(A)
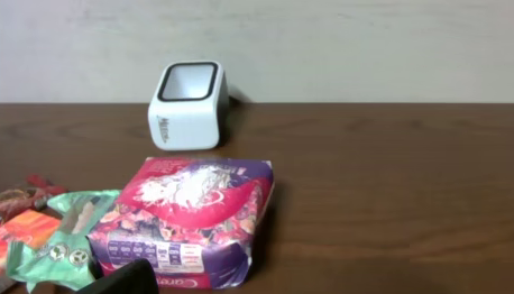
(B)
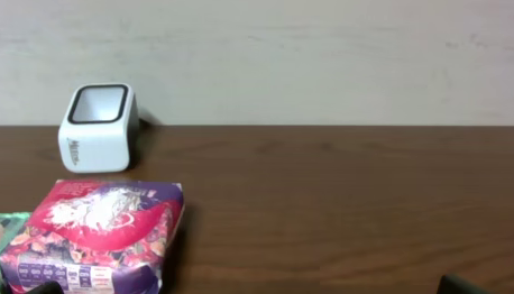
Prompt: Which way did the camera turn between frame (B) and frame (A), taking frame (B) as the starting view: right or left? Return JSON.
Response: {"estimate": "left"}

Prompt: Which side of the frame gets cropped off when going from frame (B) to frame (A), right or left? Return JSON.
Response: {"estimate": "right"}

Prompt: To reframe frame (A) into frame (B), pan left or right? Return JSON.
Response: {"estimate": "right"}

